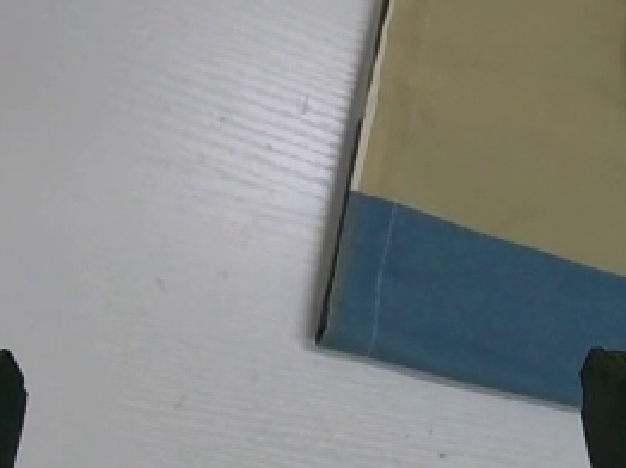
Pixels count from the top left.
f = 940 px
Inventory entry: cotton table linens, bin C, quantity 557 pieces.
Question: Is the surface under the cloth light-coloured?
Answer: Yes, it's whitish.

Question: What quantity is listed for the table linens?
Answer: 557 pieces

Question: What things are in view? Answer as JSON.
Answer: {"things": ["tan and blue cloth item", "whitish surface", "two dark gripper fingertips"]}

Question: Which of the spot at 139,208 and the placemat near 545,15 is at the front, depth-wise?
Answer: the spot at 139,208

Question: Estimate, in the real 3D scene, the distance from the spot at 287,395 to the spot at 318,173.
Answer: ~0.088 m

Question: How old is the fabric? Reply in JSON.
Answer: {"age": null, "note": "can't tell from the photo"}

